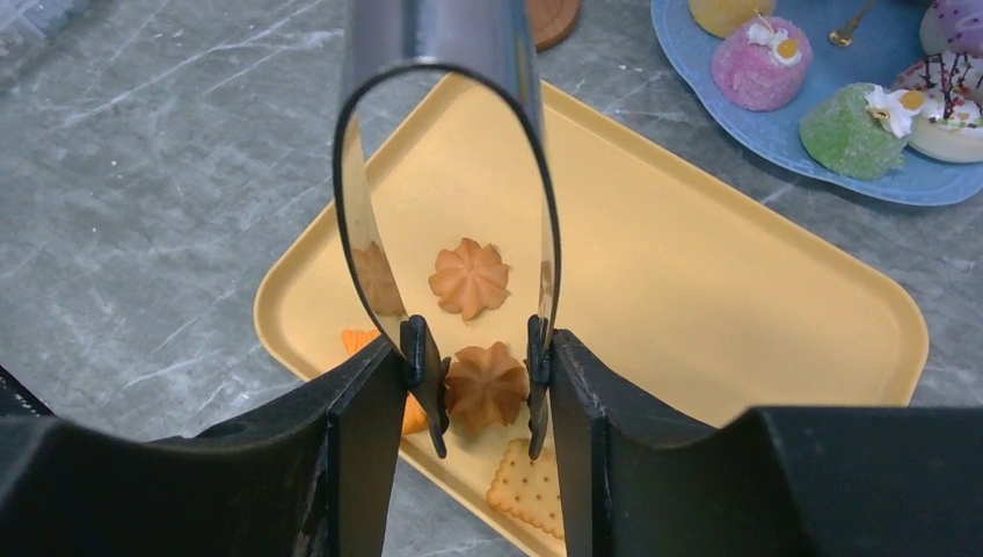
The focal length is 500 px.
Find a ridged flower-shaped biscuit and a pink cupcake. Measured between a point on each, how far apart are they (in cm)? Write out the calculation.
Ridged flower-shaped biscuit: at (468, 281), depth ~ 27.0 cm
Pink cupcake: at (759, 64), depth ~ 29.3 cm
Difference in the image plane ~ 21.2 cm
Depth difference = 29.3 - 27.0 = 2.3 cm
Total distance = sqrt(difference in the image plane**2 + depth difference**2) = sqrt(21.2**2 + 2.3**2) = 21.3 cm
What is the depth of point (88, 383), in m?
0.263
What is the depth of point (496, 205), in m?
0.294
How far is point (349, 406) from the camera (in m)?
0.090
